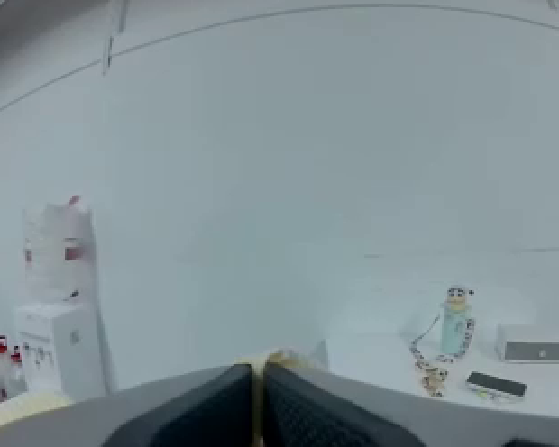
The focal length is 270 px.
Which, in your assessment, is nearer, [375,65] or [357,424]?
[357,424]

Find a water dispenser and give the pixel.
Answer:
(62, 301)

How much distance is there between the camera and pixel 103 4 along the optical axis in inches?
49.35

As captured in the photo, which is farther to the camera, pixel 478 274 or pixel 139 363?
pixel 139 363

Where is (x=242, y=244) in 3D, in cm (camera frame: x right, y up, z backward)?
(-14.8, -8.3, -108.3)

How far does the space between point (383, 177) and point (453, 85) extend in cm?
51.9

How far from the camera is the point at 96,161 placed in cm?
120.0

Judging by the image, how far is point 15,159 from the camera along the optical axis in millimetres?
1309

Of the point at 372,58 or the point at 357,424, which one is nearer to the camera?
the point at 357,424

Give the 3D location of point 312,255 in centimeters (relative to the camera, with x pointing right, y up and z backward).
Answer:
(12.9, -12.1, -104.4)

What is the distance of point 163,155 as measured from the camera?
114.4cm

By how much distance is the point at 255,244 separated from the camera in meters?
1.075

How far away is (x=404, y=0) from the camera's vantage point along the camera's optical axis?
102.1cm

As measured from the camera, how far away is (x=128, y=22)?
124.2 cm

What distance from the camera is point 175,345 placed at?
1.114 meters

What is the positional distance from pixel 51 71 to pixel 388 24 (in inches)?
77.12

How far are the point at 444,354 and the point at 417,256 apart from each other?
0.365m

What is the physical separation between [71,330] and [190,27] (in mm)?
1564
